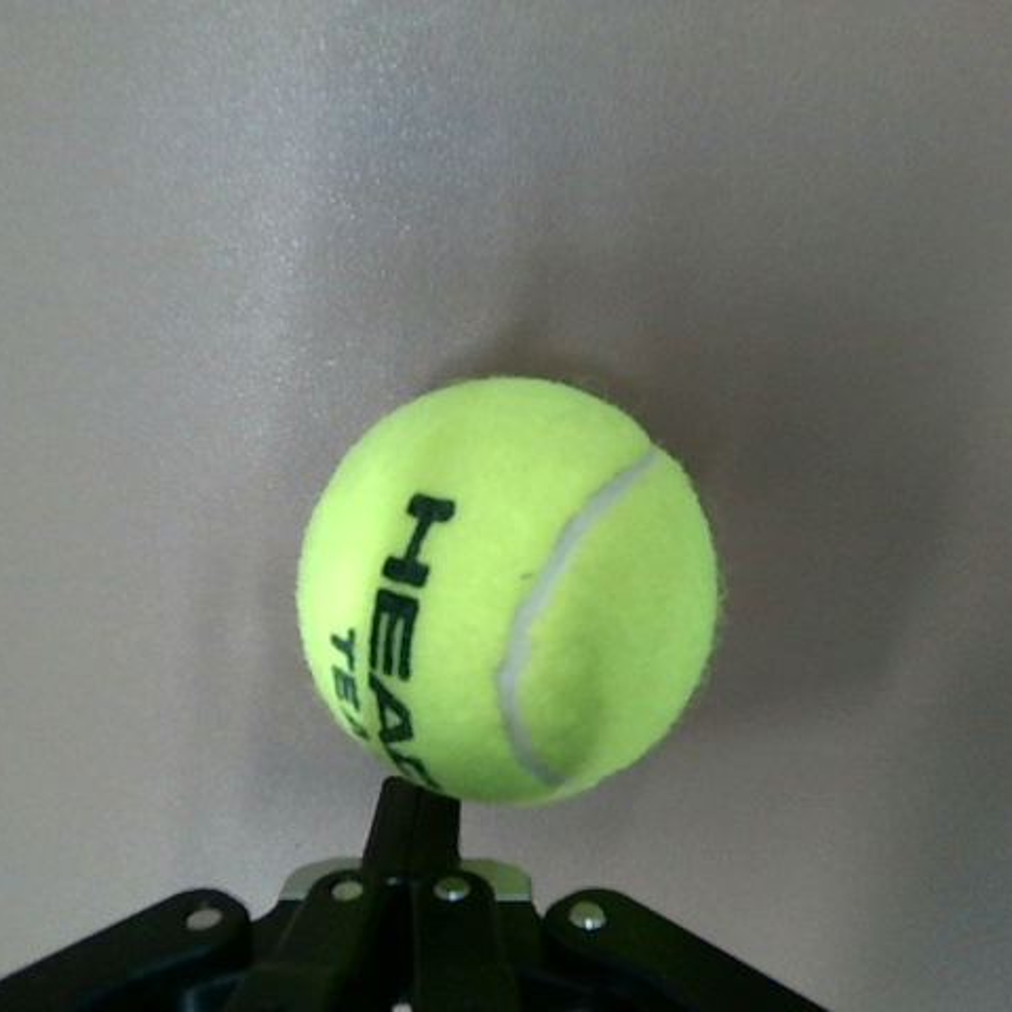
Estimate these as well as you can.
is the yellow-green tennis ball at 509,591 over 3cm wide
Yes or no?

Yes.

distance from camera to the yellow-green tennis ball at 509,591? Reply in plain English.

From the lens, the yellow-green tennis ball at 509,591 is about 10.9cm away.

